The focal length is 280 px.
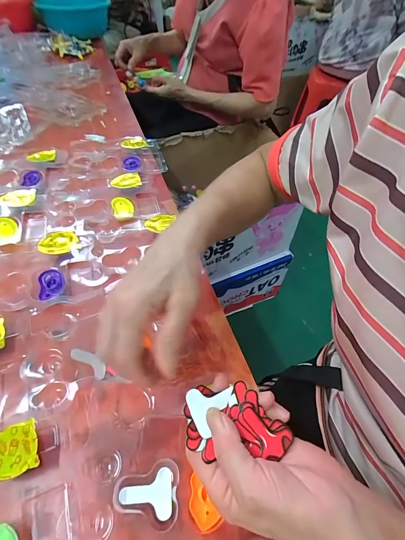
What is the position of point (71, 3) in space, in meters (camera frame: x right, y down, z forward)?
(-0.458, -0.929, 0.977)

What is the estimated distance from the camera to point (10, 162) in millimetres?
522

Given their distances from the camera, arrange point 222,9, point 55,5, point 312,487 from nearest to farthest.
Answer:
point 312,487 < point 222,9 < point 55,5

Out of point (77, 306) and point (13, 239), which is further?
point (13, 239)

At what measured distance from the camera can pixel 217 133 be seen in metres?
0.934

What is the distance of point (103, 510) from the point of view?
0.757 ft

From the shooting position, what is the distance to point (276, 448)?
21.4 centimetres

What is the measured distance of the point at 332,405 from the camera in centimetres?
31.8

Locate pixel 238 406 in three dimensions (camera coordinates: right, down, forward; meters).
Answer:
(0.028, 0.108, 0.222)

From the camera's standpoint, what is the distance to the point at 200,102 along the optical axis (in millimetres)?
869

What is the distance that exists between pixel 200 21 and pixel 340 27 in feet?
3.315

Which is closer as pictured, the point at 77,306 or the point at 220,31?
the point at 77,306

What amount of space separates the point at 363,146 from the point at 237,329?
3.189 ft

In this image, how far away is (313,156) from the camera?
27.4cm

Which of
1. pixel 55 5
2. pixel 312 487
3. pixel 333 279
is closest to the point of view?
pixel 312 487

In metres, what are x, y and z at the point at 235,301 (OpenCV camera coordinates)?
(0.129, 0.121, 1.074)

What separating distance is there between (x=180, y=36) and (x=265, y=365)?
1169 millimetres

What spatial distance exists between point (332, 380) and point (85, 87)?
90.0 cm

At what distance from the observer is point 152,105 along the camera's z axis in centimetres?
88.9

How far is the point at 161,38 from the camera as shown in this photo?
0.917m

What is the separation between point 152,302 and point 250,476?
0.425ft

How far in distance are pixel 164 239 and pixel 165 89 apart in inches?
31.79

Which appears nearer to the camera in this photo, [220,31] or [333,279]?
[333,279]
